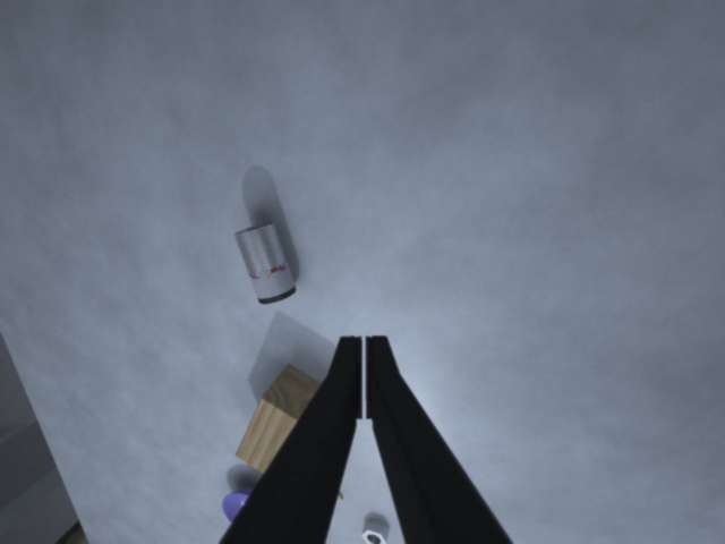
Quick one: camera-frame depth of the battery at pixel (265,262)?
Close to 0.246 m.
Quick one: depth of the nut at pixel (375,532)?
Close to 0.353 m.
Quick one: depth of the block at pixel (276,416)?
Close to 0.275 m.
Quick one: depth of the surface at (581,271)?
Close to 0.213 m.
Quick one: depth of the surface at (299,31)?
Close to 0.209 m.
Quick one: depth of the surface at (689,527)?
Close to 0.258 m.
